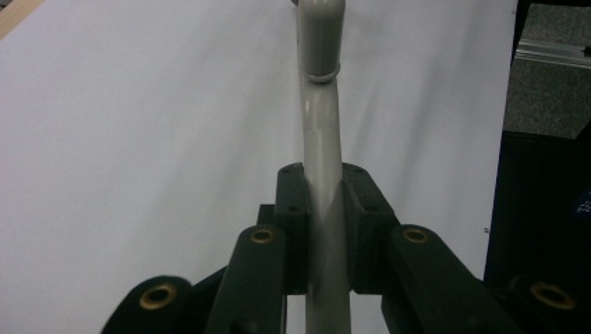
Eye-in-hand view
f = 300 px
Q1. Where along the depth axis is the point at <133, 185>, counting from the camera?
A1. around 22.7 centimetres

Q2. hey which is further back, the point at <27, 89> or the point at <453, 241>
A2. the point at <27, 89>

Q3. Which one's further back, the point at <381, 178> or the point at <80, 78>?
A3. the point at <80, 78>

Q4. I want to know how far the point at <80, 78> is from the point at <381, 178>.
A4. around 29.5 centimetres

Q5. What's the as-the-crow-flies distance from the point at <27, 89> to the point at <133, 185>?
A5. around 17.7 centimetres

Q6. Give an estimate of the distance between the point at <453, 241> and the point at <361, 56>.
A6. around 16.6 centimetres

Q7. The point at <361, 56> — depth?
A7. around 26.1 centimetres

